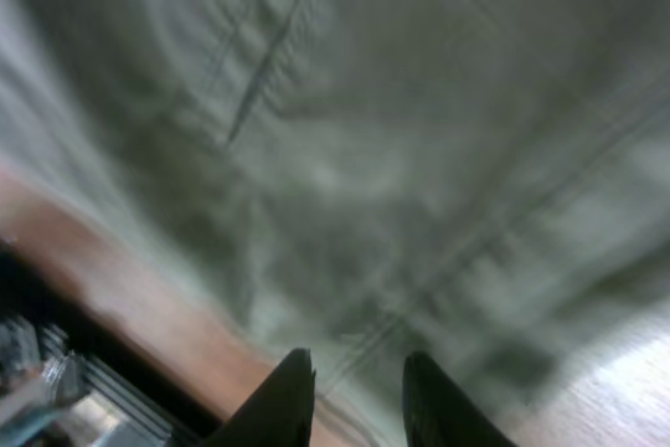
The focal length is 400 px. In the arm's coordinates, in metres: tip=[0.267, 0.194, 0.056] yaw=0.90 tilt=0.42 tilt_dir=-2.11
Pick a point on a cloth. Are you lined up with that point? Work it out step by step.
Cloth: pixel (395, 169)
Going straight down, the gripper lands at: (433, 234)
Gap right in the image ~ -0.016 m
Gap up in the image ~ 0.024 m
Image right, in the arm's axes = (cos(yaw), sin(yaw)) = (cos(0.90), sin(0.90)) = (0.622, 0.783)
Image up, in the arm's axes = (-sin(yaw), cos(yaw)) = (-0.783, 0.622)
Move = gap right * image right + gap up * image up = -0.016 * (0.622, 0.783) + 0.024 * (-0.783, 0.622) = (-0.029, 0.002) m
Goal = tip + move = (0.267, 0.194) + (-0.029, 0.002) = (0.238, 0.196) m
Length of the move = sqrt((-0.029)**2 + 0.002**2) = 0.029 m
Lined up (within 0.02 m)? 0.029 >= 0.02, so no
